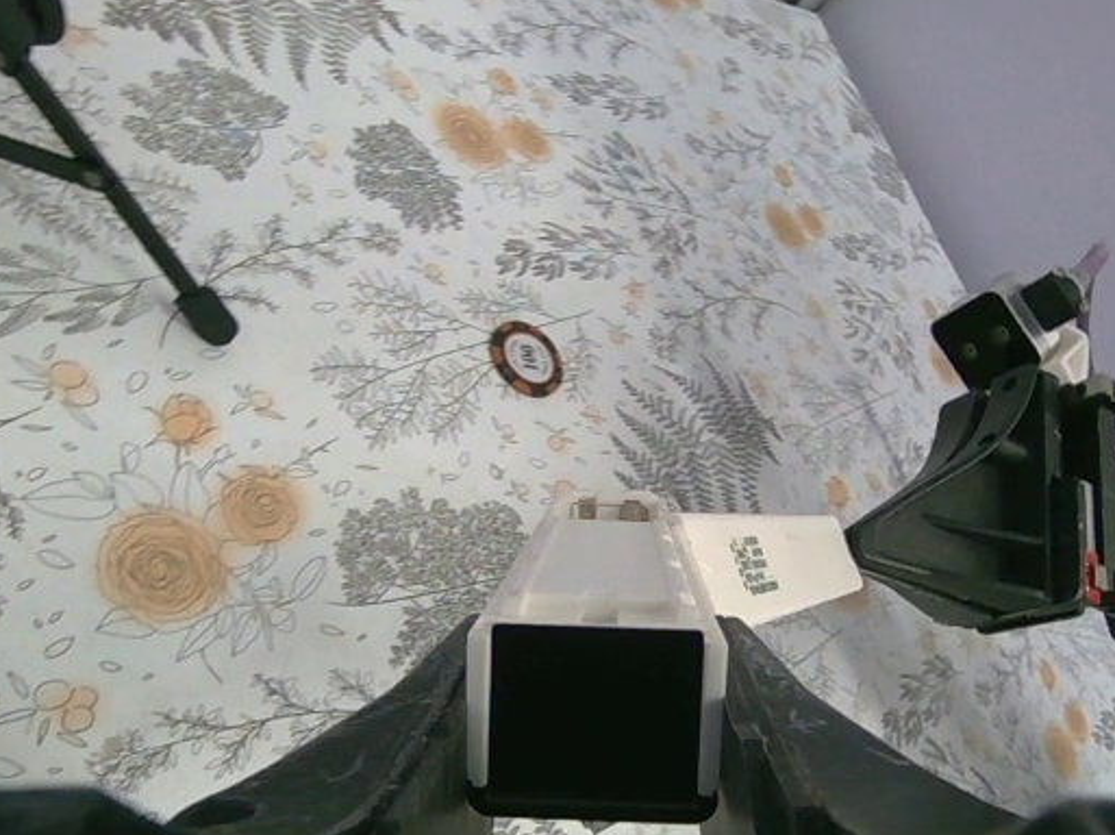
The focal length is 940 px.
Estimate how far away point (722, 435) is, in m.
0.519
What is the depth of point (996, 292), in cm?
40.2
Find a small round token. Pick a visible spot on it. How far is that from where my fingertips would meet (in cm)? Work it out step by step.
Where the fingertips would meet: at (610, 636), depth ~ 14.9 cm
Small round token: at (527, 357), depth ~ 44.4 cm
Forward = object depth - fingertip depth = 44.4 - 14.9 = 29.5 cm
Right of the fingertips ~ -4.4 cm
Down from the fingertips ~ -9.5 cm
Total distance = sqrt(forward**2 + right**2 + down**2) = sqrt(29.5**2 + (-4.4)**2 + (-9.5)**2) = 31.3 cm
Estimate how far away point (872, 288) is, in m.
0.711
